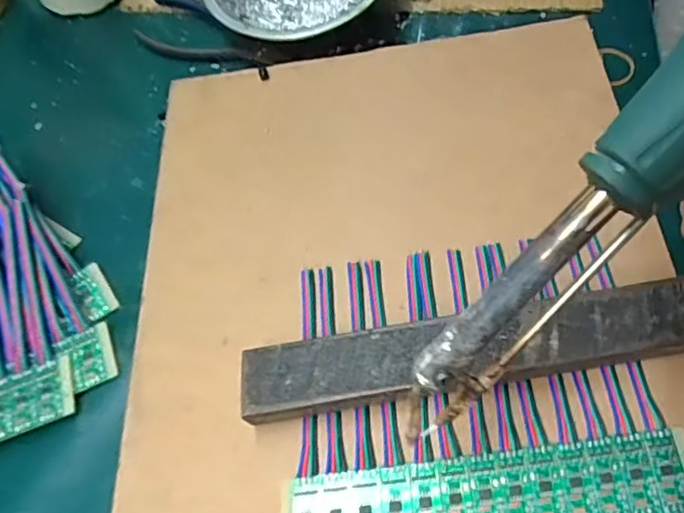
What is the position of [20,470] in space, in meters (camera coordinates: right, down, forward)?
(-0.153, 0.104, 0.317)

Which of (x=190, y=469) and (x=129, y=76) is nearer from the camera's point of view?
(x=190, y=469)

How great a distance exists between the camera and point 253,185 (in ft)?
1.097

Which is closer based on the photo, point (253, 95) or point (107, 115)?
point (253, 95)

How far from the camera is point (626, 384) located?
241mm

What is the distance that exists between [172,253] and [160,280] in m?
0.015

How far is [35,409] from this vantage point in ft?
1.046

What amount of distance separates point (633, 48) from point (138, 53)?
0.346 metres

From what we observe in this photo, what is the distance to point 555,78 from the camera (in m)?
0.320

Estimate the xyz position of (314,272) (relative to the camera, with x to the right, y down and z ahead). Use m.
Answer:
(-0.012, 0.008, 0.296)

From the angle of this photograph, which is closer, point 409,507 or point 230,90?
point 409,507

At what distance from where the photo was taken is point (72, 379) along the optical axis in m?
0.326

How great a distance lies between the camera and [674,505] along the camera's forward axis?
21.4cm

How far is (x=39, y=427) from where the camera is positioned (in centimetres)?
31.6

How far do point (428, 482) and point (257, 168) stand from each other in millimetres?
190

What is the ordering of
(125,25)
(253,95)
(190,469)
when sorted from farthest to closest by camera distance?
1. (125,25)
2. (253,95)
3. (190,469)

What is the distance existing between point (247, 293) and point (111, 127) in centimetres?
19.1

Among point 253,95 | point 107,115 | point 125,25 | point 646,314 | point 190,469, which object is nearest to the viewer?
point 646,314

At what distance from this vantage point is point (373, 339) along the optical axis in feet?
0.841

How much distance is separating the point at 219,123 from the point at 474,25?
0.631 feet

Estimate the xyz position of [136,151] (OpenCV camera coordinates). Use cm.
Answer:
(-12.9, -6.8, 40.2)

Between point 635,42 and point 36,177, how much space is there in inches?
15.65

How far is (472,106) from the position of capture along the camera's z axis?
0.327 meters
